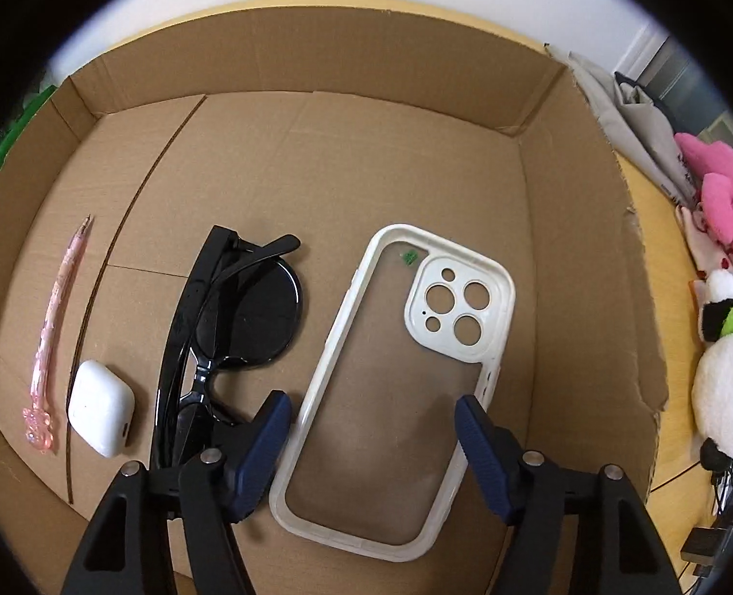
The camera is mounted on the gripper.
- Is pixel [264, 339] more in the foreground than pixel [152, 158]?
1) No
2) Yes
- 2
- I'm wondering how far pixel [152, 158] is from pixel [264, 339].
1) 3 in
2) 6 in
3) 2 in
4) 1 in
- 2
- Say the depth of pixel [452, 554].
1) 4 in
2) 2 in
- 1
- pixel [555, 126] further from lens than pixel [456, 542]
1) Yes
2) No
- 1
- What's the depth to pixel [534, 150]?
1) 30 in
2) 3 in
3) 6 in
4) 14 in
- 3
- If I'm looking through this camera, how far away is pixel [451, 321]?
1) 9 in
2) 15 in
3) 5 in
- 3
